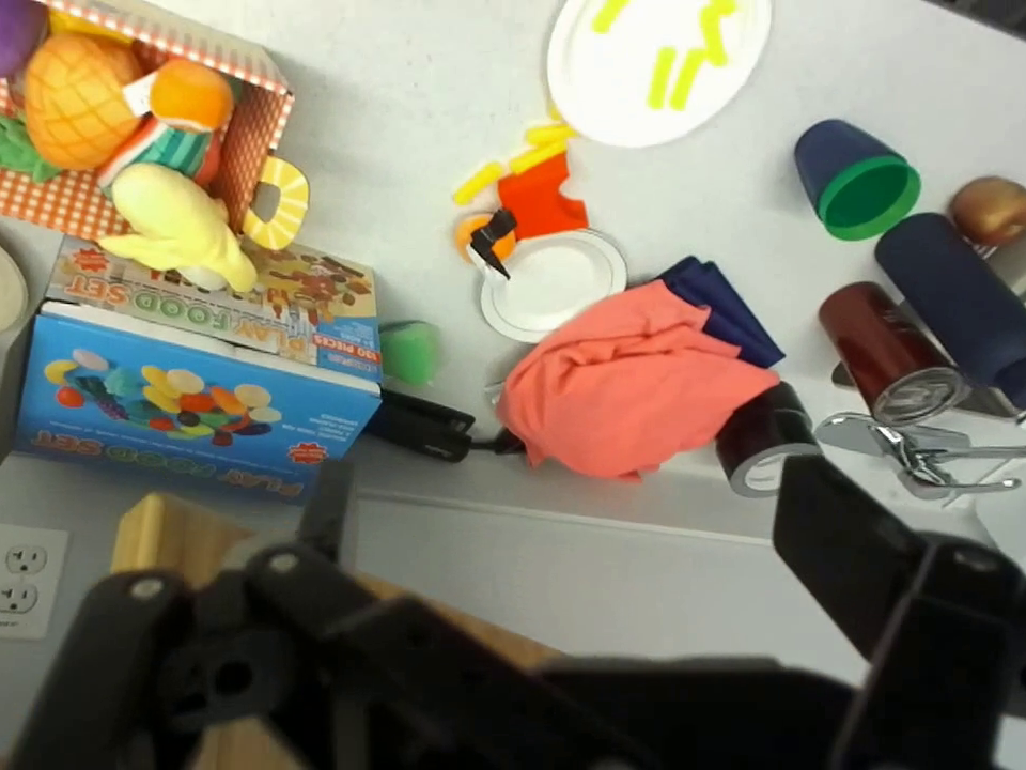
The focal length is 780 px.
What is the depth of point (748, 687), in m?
0.09
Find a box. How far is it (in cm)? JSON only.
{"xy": [137, 388], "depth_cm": 64.1}
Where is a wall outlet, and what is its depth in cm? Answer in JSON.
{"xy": [24, 559], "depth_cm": 74.4}
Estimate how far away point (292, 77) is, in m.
0.63
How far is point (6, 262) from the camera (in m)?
0.71
